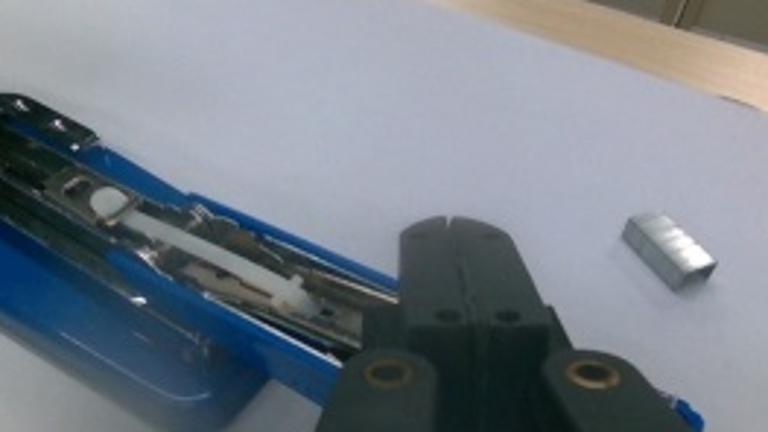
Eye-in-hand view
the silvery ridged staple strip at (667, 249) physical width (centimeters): 1.4
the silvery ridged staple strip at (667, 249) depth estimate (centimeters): 17.7
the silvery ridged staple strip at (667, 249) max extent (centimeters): 2.6
